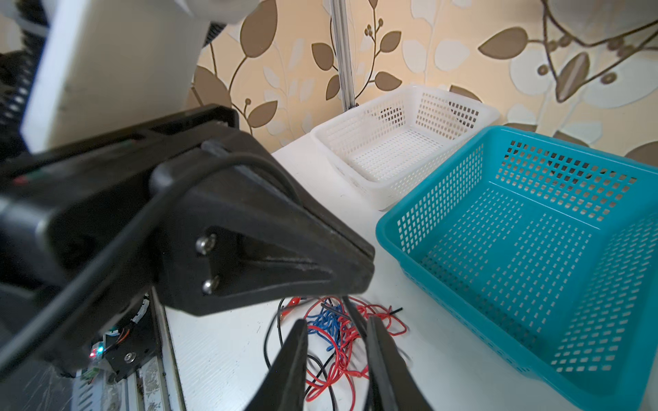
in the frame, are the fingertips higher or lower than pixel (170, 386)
Higher.
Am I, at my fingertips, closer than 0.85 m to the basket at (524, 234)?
Yes.
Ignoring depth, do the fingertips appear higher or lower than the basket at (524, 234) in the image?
Lower.
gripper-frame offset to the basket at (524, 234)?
Right: 0.323 m; down: 0.137 m; forward: 0.270 m.
